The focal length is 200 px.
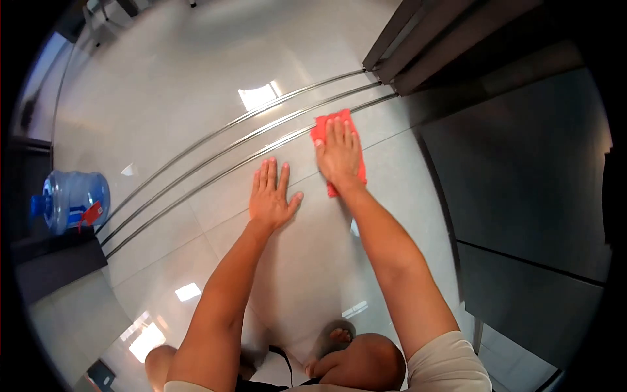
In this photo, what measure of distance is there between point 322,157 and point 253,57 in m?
1.213

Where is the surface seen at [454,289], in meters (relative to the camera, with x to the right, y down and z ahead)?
(0.548, 0.351, 0.568)

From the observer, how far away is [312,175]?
0.520m

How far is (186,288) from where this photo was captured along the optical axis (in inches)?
19.63

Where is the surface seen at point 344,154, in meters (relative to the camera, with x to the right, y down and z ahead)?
(0.080, -0.109, 0.486)

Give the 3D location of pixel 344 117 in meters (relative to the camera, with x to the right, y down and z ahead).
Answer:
(0.087, -0.220, 0.511)

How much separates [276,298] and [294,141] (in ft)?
1.402

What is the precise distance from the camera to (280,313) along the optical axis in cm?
51.0

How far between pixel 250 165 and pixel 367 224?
12.84 inches

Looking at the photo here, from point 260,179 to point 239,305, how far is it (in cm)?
30.3

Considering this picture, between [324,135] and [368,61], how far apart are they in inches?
10.71

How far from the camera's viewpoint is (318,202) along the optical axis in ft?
1.718

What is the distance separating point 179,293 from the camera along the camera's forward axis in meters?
0.494

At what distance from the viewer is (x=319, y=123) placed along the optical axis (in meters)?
0.505

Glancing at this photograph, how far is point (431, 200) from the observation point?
541mm

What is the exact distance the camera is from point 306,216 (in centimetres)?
52.0

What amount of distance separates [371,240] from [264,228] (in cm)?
23.3

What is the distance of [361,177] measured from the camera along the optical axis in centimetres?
51.4
